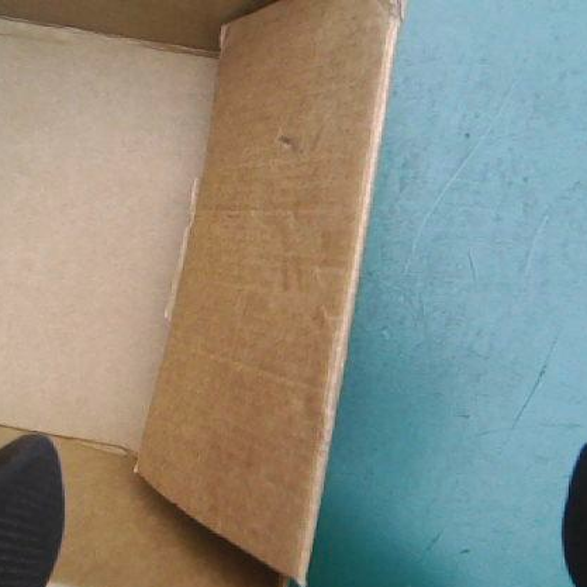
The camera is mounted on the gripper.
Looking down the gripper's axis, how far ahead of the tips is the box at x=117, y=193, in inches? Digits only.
8.0
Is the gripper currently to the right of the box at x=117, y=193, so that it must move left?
Yes
